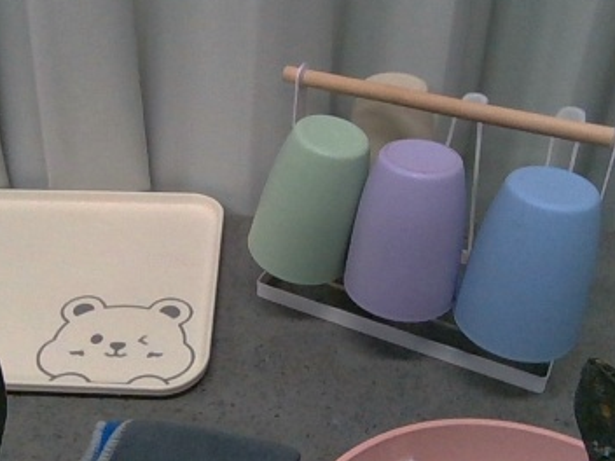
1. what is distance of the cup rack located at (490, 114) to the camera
0.495 m.
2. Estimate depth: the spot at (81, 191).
0.686 m.
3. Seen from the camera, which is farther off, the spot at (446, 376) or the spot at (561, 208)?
The spot at (446, 376).
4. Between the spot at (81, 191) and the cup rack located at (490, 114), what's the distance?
0.404 m.
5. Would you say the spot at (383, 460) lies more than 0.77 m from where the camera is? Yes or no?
No.
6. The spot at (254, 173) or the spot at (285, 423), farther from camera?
The spot at (254, 173).
